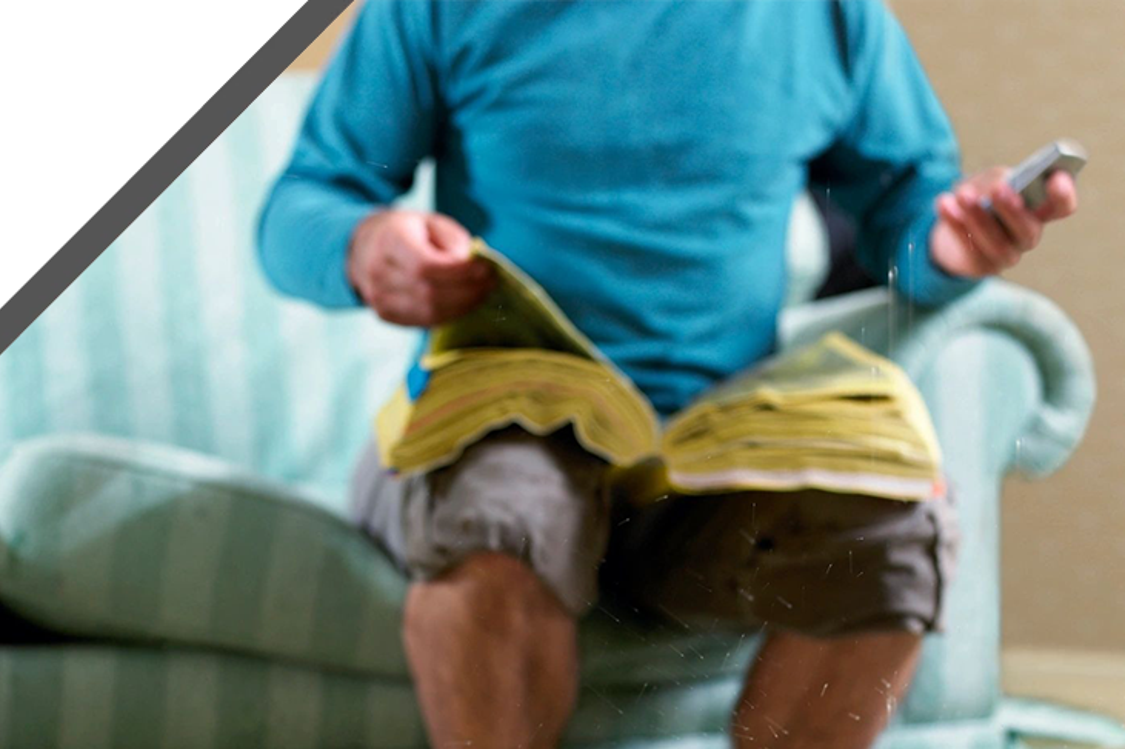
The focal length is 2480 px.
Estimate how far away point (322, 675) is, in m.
2.204
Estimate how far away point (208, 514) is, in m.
2.198
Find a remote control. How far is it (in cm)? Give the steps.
Pixel: (1044, 169)
Edges: (988, 209), (1081, 145)
Size in pixels = sqrt((1081 - 988)^2 + (209 - 145)^2) = 113 px
Actual size ≈ 9.0 cm
Depth = focal length * actual size / size in pixels = 2480 * 9.0 / 113 = 197.5 cm
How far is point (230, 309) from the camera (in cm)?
272.1
